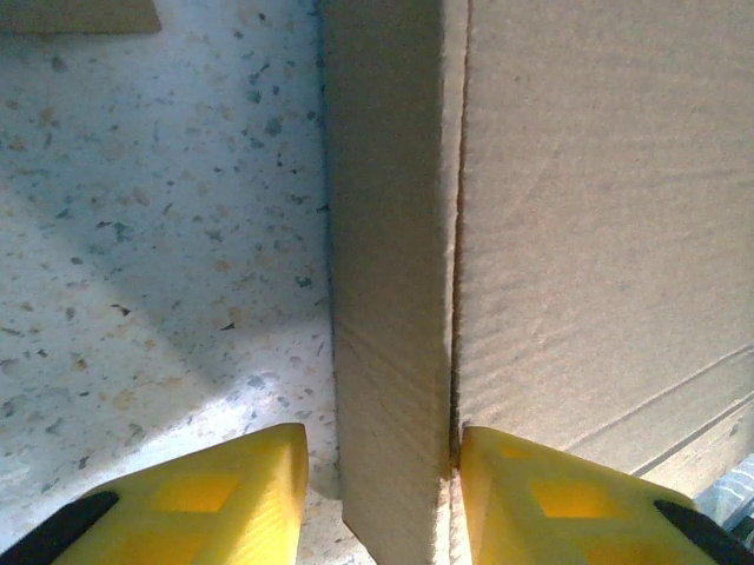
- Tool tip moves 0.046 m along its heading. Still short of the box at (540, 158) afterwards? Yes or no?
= no
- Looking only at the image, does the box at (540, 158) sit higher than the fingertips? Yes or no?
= yes
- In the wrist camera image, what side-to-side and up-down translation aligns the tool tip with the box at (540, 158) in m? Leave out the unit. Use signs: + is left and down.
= -0.031, -0.053
